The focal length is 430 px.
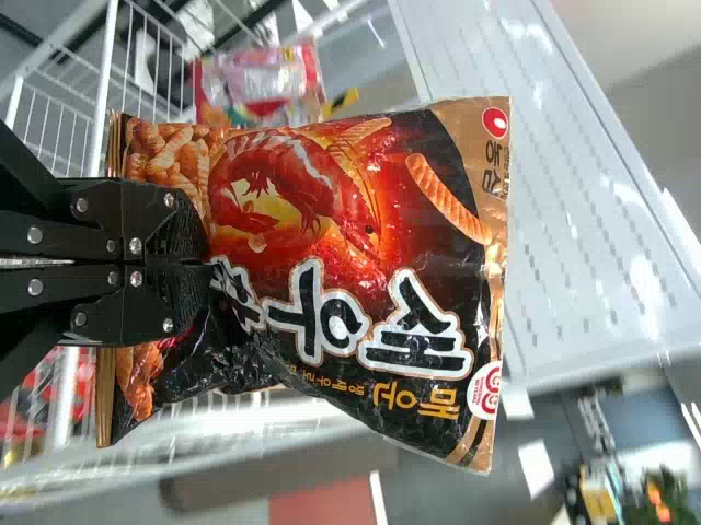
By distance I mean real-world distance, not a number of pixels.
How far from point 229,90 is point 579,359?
0.638 m

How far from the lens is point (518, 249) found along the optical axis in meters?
0.470

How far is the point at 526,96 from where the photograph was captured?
20.51 inches

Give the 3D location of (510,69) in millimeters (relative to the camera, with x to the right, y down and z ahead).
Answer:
(197, -242, 543)

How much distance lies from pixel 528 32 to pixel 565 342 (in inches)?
15.59

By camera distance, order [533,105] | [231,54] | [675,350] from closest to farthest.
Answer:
[675,350], [533,105], [231,54]

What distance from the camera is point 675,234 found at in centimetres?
40.1

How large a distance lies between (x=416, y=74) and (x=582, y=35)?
1328 millimetres

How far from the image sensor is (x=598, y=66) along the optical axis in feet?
4.912

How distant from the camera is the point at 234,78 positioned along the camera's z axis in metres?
0.701

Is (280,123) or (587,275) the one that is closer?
(587,275)

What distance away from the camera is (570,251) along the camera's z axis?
1.453ft

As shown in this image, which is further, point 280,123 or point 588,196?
point 280,123

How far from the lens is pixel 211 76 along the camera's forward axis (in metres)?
0.710

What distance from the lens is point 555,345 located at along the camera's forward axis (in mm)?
422

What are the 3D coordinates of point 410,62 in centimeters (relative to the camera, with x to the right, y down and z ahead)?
(8.0, -29.1, 63.1)

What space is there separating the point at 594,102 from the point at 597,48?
1.326 meters

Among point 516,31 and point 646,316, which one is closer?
point 646,316

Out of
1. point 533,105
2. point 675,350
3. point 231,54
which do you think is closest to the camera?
point 675,350

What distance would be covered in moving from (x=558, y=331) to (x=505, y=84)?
1.036 feet

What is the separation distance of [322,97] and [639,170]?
0.467m

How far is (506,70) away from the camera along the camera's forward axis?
546 mm

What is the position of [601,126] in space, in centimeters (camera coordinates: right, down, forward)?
(26.8, -14.6, 46.5)
